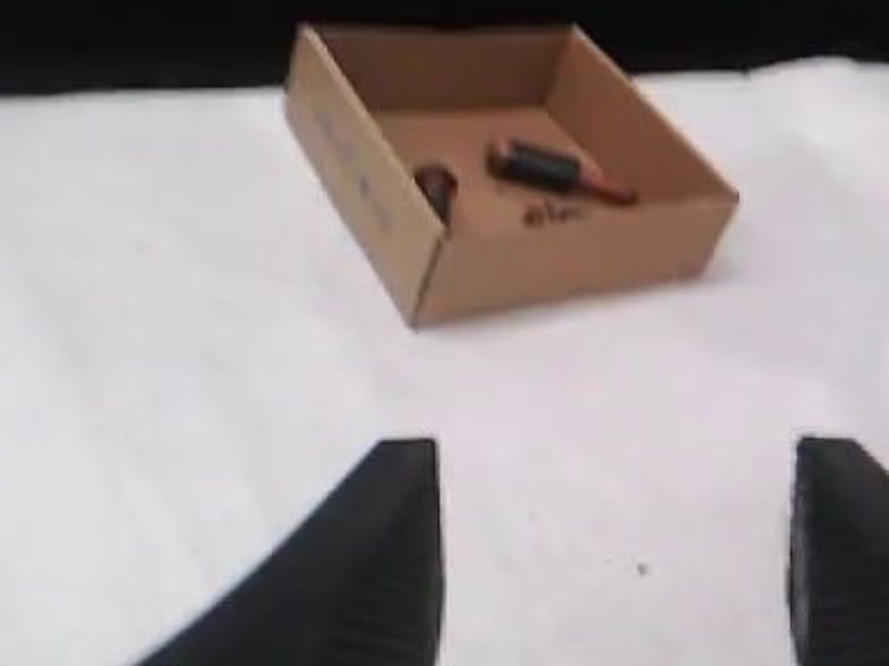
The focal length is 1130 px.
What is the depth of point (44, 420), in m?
0.353
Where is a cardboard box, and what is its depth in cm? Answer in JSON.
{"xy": [401, 104], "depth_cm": 55.0}
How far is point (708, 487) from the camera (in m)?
0.416
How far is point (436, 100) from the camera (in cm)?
55.9
